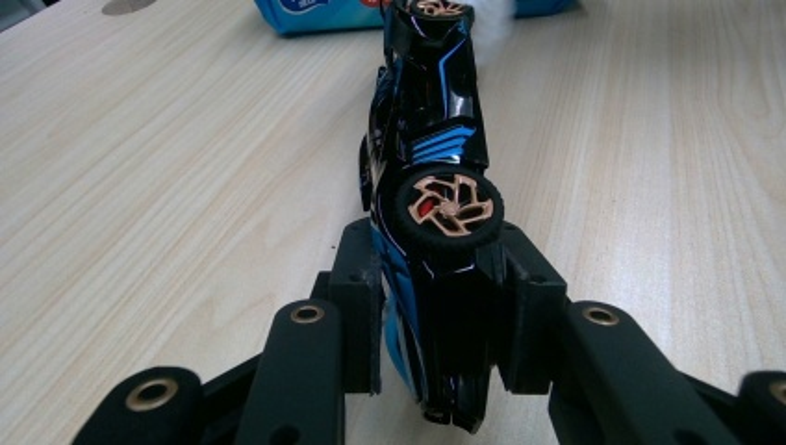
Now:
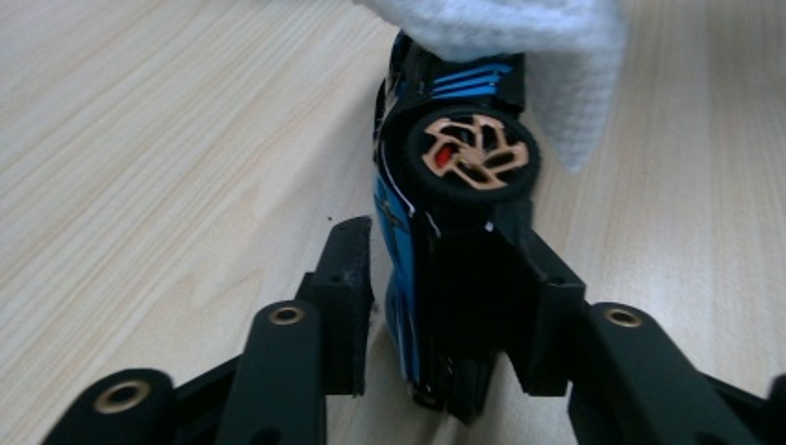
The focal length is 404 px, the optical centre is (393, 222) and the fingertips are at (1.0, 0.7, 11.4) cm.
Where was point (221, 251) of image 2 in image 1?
[237, 277]
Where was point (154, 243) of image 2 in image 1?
[178, 271]
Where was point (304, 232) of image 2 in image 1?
[311, 260]
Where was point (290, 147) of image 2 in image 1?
[297, 183]
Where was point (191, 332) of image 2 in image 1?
[212, 350]
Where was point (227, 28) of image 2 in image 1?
[239, 76]
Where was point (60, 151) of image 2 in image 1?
[92, 190]
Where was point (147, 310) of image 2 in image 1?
[172, 331]
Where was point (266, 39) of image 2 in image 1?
[274, 86]
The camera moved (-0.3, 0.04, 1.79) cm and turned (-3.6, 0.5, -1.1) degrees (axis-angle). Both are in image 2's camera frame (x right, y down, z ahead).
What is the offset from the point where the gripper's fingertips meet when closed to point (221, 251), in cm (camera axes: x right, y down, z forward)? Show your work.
Same point in image 1: (237, 277)
Lens distortion: small
Without the rotation = (237, 277) rotated by (3.6, -0.5, 1.1) degrees = (233, 248)
Parallax in x = 233 - 221 = 12 px
Pixels from centre = 233 - 393 = -160 px
Depth = (focal length · move right - pixels from centre · move ahead) / parallax = (404 · (-0.3) - (-160) · 1.79) / 12 = (-121.2 - (-286.4)) / 12 = 165.2 / 12 = 13.8 cm
Right of the camera = (x - centre x) · depth / focal length = (221 - 393) · 13.8 / 404 = -5.9 cm
Down from the camera = (y - centre y) · depth / focal length = (251 - 222) · 13.8 / 404 = 1.0 cm
From the fingertips = (right, down, depth) - fingertips = (-5.9, 1.0, 13.8) - (1.0, 0.7, 11.4) = (-6.9, 0.3, 2.4) cm
Between the fingers? no
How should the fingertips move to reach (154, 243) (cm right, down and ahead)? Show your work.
Same point in image 1: (178, 271)
Lens distortion: small
Without the rotation = (178, 271) rotated by (3.6, -0.5, 1.1) degrees = (174, 241)
Parallax in x = 174 - 154 = 20 px
Pixels from centre = 174 - 393 = -219 px
Depth = (focal length · move right - pixels from centre · move ahead) / parallax = (404 · (-0.3) - (-219) · 1.79) / 20 = (-121.2 - (-392.01)) / 20 = 270.81 / 20 = 13.5 cm
Right of the camera = (x - centre x) · depth / focal length = (154 - 393) · 13.5 / 404 = -8.0 cm
Down from the camera = (y - centre y) · depth / focal length = (243 - 222) · 13.5 / 404 = 0.7 cm
From the fingertips = (right, down, depth) - fingertips = (-8.0, 0.7, 13.5) - (1.0, 0.7, 11.4) = (-9.0, 0.0, 2.1) cm
Between the fingers? no
